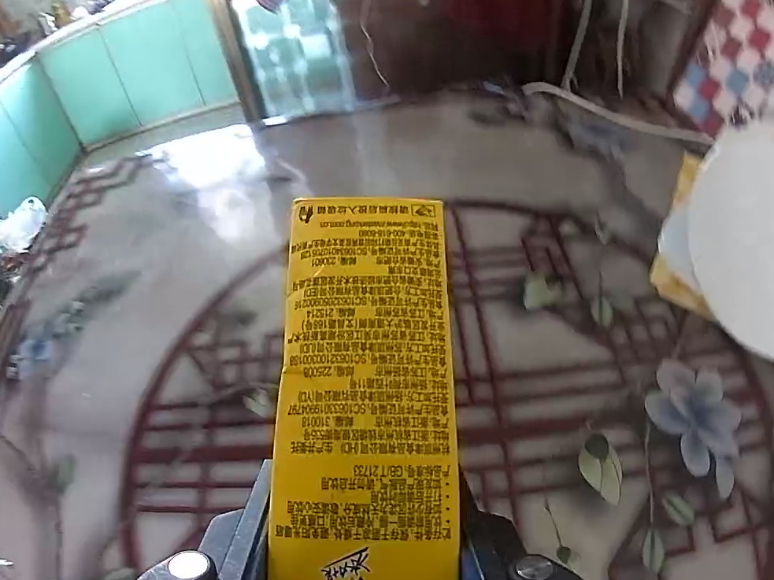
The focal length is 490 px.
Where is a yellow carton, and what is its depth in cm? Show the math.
Location: (367, 447)
Edges: (273, 486), (458, 489)
Size in the image = sqrt((458 - 273)^2 + (489 - 486)^2) = 185 px
True size ≈ 3.6 cm
Distance from the camera = focal length * true size / size in the image = 490 * 3.6 / 185 = 9.5 cm
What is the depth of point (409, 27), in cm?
84.5
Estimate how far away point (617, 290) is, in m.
0.314
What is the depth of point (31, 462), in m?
0.310
